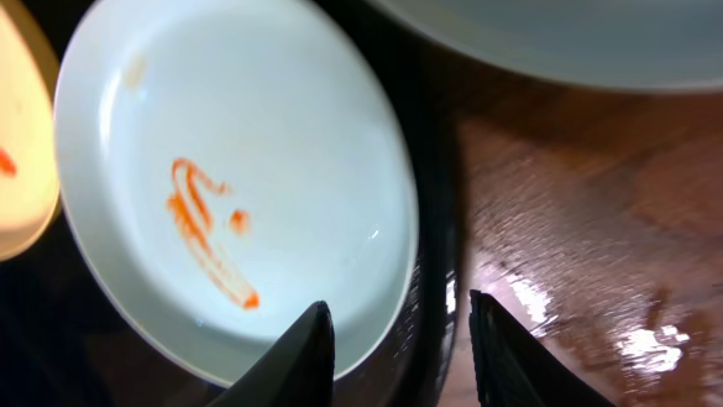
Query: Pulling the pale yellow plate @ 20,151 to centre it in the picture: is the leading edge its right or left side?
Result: right
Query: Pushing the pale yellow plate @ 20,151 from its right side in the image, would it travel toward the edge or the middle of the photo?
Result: the edge
